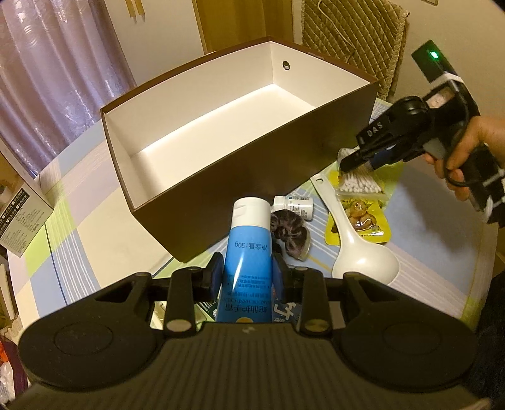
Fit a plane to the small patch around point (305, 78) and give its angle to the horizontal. 90 deg.
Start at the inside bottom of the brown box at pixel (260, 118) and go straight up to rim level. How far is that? 11.4 cm.
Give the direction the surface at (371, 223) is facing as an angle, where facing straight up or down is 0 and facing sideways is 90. 10 deg.
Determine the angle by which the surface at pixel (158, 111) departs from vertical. 1 deg.
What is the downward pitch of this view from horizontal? 57 deg.
